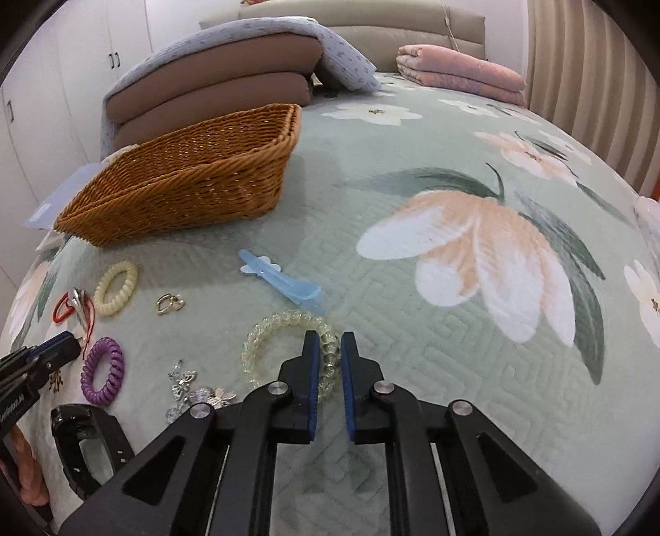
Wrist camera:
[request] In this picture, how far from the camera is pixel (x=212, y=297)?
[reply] around 15.2 cm
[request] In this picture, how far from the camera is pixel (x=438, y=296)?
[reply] around 14.0 cm
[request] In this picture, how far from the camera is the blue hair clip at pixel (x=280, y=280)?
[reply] around 15.3 cm
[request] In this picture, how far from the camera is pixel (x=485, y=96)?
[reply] around 80.2 cm
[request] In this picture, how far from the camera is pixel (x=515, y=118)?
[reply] around 54.3 cm
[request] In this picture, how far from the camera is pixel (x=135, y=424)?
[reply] around 9.5 cm
